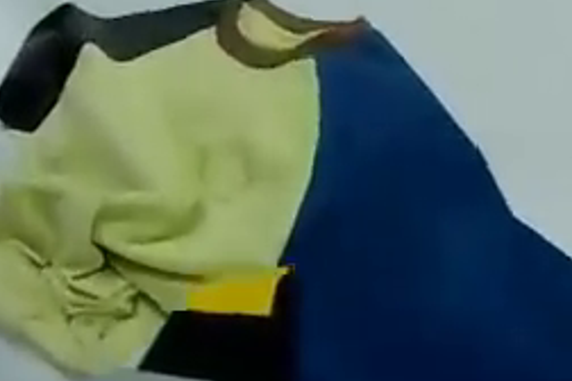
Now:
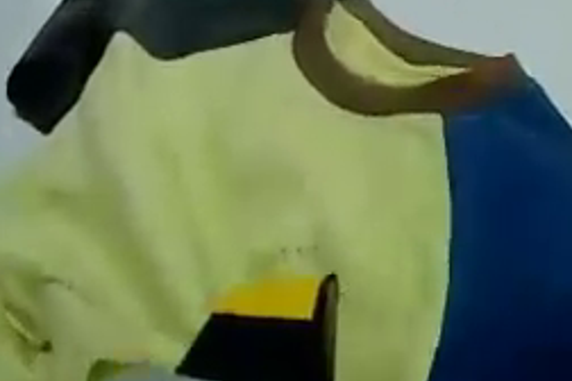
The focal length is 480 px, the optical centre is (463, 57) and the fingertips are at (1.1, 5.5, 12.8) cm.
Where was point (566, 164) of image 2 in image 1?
[401, 82]
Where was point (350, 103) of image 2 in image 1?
[258, 63]
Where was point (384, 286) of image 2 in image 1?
[289, 175]
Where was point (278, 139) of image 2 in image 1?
[211, 91]
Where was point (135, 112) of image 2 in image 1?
[109, 98]
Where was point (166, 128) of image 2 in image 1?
[133, 108]
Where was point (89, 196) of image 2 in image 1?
[83, 165]
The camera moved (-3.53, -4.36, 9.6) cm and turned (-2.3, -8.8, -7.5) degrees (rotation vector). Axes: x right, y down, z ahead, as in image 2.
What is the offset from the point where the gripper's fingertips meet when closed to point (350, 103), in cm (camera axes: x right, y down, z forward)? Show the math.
In image 1: (258, 63)
Lens distortion: noticeable, but triangulation still works here
With the camera's turn undone = (258, 63) rotated by (2.3, 8.8, 7.5) degrees = (342, 23)
Parallax in y = 23 - 103 = -80 px
Pixels from centre = 23 - 57 = -34 px
Depth = (focal length * move down - pixels from centre * move ahead) / parallax = (480 * (-4.36) - (-34) * 9.6) / (-80) = (-2092.8 - (-326.4)) / (-80) = -1766.4 / (-80) = 22.1 cm
Right of the camera = (x - centre x) * depth / focal length = (350 - 463) * 22.1 / 480 = -5.2 cm
Down from the camera = (y - centre y) * depth / focal length = (103 - 57) * 22.1 / 480 = 2.1 cm
From the fingertips = (right, down, depth) - fingertips = (-5.2, 2.1, 22.1) - (1.1, 5.5, 12.8) = (-6.3, -3.4, 9.3) cm
If I closed now, would that point be between the fingertips? no
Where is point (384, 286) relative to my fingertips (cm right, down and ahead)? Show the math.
In image 1: (289, 175)
Lens distortion: too large to triangulate
Depth: about 14.6 cm
Right of the camera: about -2.6 cm
Down from the camera: about 7.7 cm
From the fingertips = (right, down, depth) - fingertips = (-2.6, 7.7, 14.6) - (1.1, 5.5, 12.8) = (-3.7, 2.2, 1.8) cm
If I closed now, would that point be between the fingertips? no
